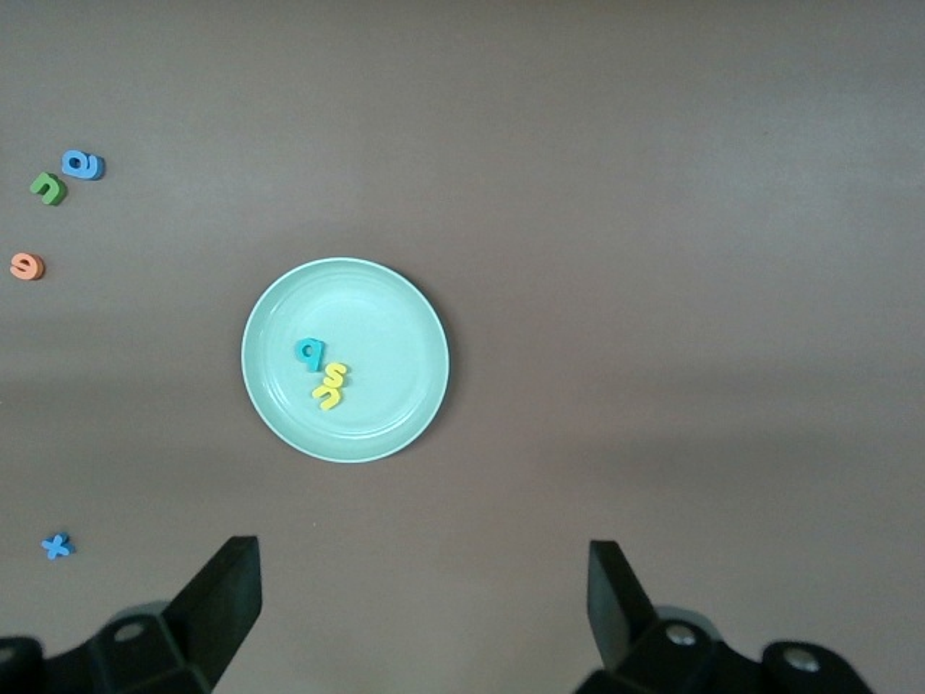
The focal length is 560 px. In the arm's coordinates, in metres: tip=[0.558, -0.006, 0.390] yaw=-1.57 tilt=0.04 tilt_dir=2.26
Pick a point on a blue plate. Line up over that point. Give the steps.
Blue plate: at (377, 326)
Going straight down, the gripper lands at: (464, 353)
Gap right in the image ≈ -0.084 m
Gap up in the image ≈ 0.028 m
Image right, in the arm's axes = (cos(yaw), sin(yaw)) = (cos(-1.57), sin(-1.57)) = (0.001, -1.000)
Image up, in the arm's axes = (-sin(yaw), cos(yaw)) = (1.000, 0.001)
Move = gap right × image right + gap up × image up = -0.084 × (0.001, -1.000) + 0.028 × (1.000, 0.001) = (0.028, 0.084) m
Target = tip + move = (0.558, -0.006) + (0.028, 0.084) = (0.586, 0.078) m
Distance to move = √(0.028² + 0.084²) = 0.089 m
Lined up before the move (within 0.02 m)? 0.089 ≥ 0.02, so no
